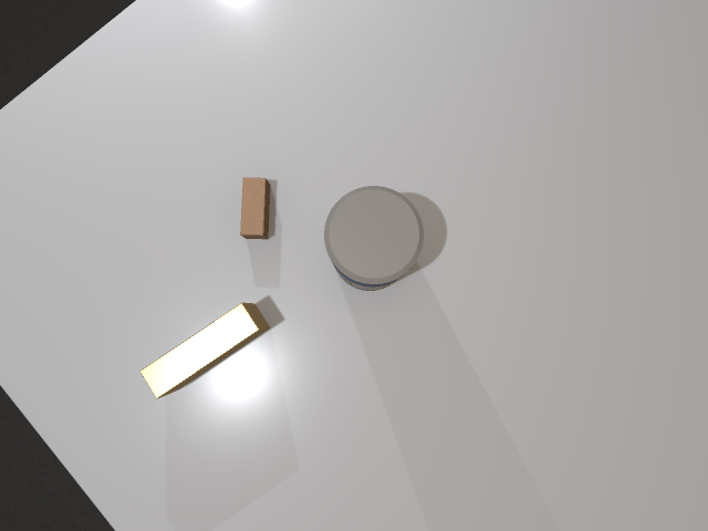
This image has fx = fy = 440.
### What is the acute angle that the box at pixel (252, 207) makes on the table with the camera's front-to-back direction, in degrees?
5 degrees.

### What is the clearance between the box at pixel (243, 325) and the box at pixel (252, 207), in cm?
6.3 centimeters.

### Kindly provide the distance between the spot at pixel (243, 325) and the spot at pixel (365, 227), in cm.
14.0 centimeters.

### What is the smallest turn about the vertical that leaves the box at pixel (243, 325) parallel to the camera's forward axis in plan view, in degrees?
59 degrees.

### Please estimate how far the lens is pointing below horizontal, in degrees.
84 degrees.

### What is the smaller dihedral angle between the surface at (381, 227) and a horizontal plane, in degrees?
0 degrees.

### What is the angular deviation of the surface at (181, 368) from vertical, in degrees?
90 degrees.

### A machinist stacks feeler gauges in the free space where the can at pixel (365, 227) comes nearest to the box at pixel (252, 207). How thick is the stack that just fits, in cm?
6.4 centimeters.

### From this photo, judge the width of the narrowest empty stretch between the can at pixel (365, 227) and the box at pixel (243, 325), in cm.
8.3 centimeters.

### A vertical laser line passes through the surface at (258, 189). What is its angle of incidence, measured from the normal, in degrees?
1 degree.

